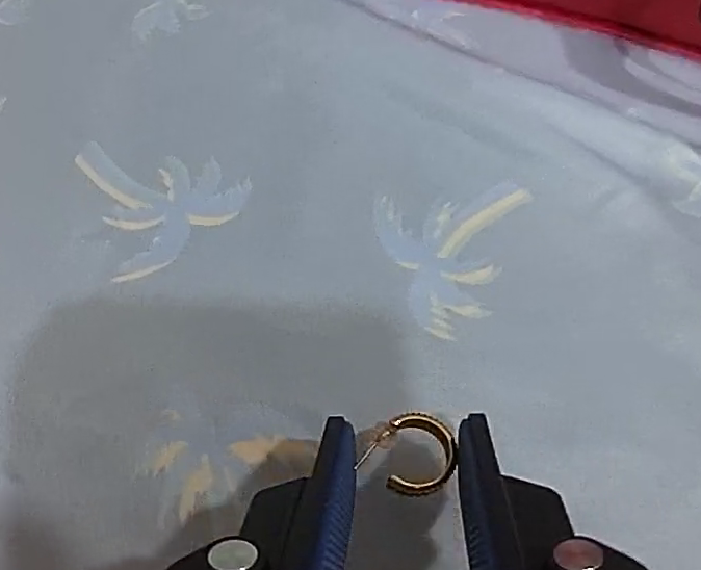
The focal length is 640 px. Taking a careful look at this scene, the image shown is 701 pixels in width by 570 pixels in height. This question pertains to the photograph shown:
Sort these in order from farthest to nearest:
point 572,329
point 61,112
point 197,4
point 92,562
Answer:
point 197,4 → point 61,112 → point 572,329 → point 92,562

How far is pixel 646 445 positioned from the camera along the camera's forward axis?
14.0 centimetres

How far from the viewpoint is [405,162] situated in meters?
0.18

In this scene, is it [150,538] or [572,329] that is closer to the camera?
[150,538]

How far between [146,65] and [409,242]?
10.4 cm

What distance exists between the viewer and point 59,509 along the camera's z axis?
12.6 cm

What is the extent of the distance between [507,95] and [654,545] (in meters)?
0.14

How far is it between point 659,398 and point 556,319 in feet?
0.11

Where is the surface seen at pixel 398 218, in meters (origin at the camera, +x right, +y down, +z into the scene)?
(0.013, -0.017, 0.168)

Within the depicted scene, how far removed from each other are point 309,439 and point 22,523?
0.228 feet

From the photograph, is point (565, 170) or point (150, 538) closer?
point (150, 538)

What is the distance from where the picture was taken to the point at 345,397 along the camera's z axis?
14.3cm

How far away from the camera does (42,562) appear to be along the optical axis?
0.12 metres

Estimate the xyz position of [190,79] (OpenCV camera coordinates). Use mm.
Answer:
(-51, -63, 189)

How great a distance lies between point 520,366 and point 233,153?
96mm

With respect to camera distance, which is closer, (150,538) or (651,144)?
(150,538)

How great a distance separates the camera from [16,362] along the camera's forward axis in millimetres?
141

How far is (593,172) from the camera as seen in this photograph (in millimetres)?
180

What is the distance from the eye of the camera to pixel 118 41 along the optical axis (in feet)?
0.64

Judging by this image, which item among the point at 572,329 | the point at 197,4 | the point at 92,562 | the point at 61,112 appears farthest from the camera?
the point at 197,4

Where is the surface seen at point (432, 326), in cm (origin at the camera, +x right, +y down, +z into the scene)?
(2.0, 1.0, 15.3)

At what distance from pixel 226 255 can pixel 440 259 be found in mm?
54

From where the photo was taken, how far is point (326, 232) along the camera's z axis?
0.17 metres
